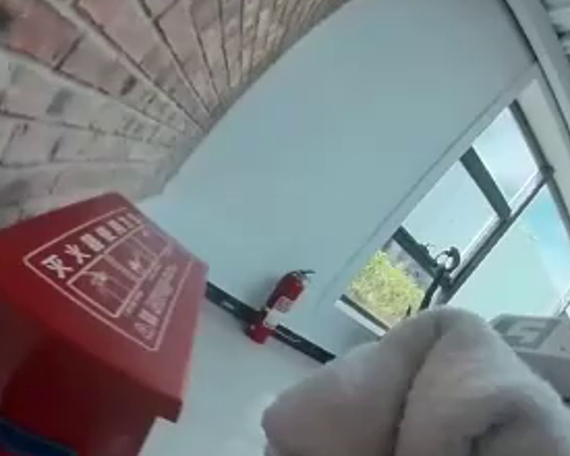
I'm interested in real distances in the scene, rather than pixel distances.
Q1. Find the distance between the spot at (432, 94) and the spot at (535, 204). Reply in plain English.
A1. The distance from the spot at (432, 94) to the spot at (535, 204) is 163.4 centimeters.

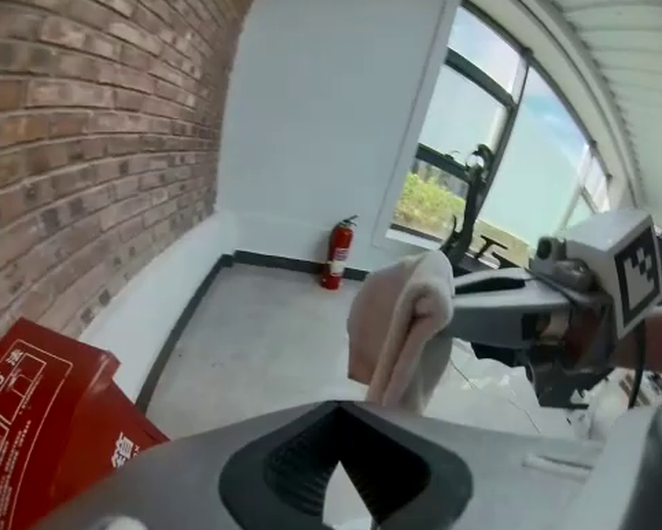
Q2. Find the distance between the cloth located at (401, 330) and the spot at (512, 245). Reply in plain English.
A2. The distance from the cloth located at (401, 330) to the spot at (512, 245) is 280.3 centimeters.

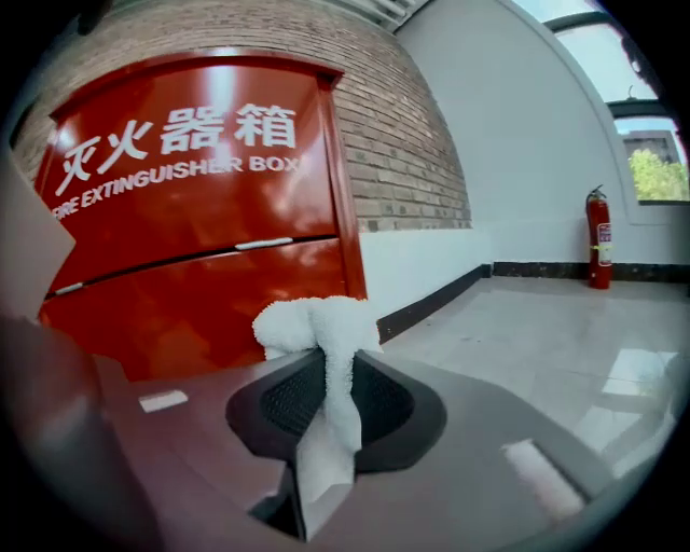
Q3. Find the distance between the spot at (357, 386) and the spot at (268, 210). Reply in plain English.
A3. The distance from the spot at (357, 386) to the spot at (268, 210) is 13.0 centimeters.

